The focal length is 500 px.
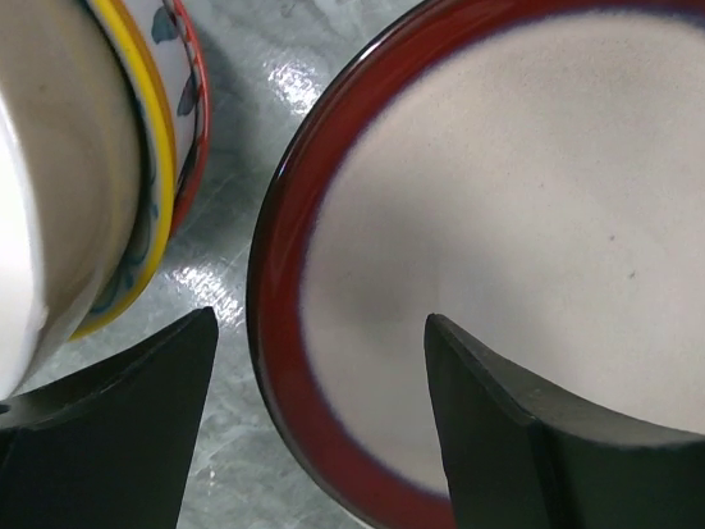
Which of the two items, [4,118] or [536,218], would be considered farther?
[536,218]

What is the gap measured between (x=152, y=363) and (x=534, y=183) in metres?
0.133

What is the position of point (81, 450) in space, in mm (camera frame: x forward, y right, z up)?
(73, -41, -28)

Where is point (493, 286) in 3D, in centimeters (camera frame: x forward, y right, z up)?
(18.1, 5.0, -0.8)

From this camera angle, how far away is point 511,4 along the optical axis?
0.470ft

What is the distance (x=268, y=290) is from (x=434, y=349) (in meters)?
0.054

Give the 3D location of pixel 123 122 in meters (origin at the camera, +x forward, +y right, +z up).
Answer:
(0.096, -0.045, 0.028)

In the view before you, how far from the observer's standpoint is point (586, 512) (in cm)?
5.7

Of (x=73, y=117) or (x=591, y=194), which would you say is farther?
(x=591, y=194)

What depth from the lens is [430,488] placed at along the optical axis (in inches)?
7.30

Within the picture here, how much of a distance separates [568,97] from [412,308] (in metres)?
0.085

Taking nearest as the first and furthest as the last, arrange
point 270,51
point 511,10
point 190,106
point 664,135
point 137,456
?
point 137,456
point 190,106
point 511,10
point 664,135
point 270,51

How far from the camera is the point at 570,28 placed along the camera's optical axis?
0.152m

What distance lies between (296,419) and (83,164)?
0.378 ft

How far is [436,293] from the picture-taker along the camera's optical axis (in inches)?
7.03

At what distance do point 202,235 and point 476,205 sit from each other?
105mm

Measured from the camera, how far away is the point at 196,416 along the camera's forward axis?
13.1 cm

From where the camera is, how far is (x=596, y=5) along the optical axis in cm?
14.9

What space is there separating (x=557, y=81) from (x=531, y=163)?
0.026m

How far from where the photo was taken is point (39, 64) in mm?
72

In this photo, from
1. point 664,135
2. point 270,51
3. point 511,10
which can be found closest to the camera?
point 511,10

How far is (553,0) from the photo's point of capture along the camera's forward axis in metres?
0.146

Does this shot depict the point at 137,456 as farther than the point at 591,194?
No
